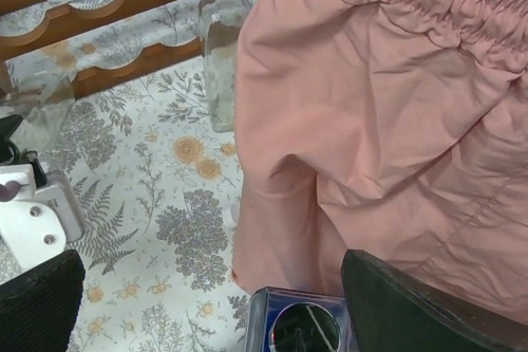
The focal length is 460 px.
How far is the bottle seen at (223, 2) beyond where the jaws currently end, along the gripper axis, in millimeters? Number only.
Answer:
354
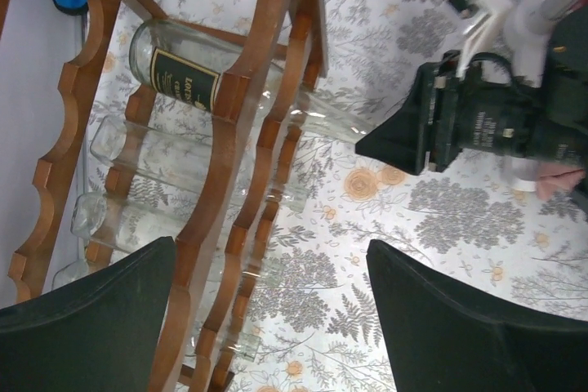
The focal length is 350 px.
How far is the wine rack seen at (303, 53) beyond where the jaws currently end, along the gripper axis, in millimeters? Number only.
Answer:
213
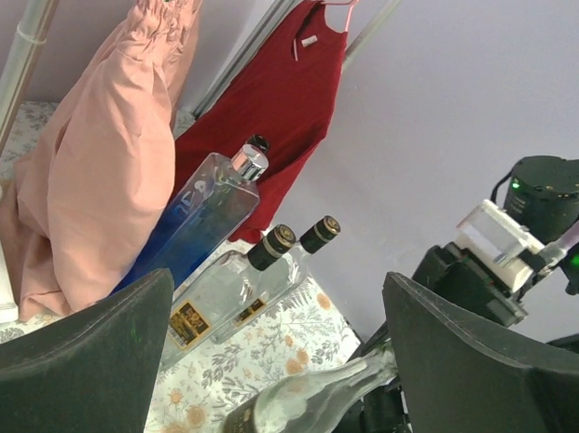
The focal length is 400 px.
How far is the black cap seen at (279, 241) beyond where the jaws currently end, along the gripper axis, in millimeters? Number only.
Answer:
182
